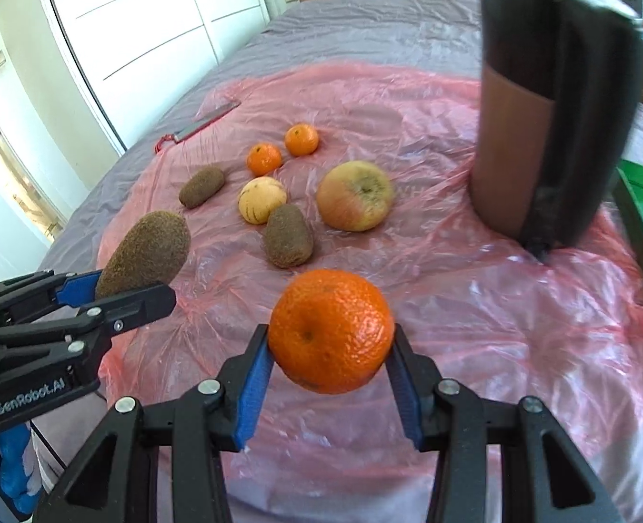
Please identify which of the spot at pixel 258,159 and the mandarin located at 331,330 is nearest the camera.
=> the mandarin located at 331,330
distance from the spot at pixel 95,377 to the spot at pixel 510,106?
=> 26.5 cm
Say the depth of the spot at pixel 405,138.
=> 31.1 cm
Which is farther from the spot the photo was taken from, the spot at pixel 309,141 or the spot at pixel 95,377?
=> the spot at pixel 309,141
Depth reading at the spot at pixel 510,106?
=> 15.0 cm
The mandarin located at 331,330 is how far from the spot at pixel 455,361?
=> 12.5 cm
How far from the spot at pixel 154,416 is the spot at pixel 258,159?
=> 32.8 cm
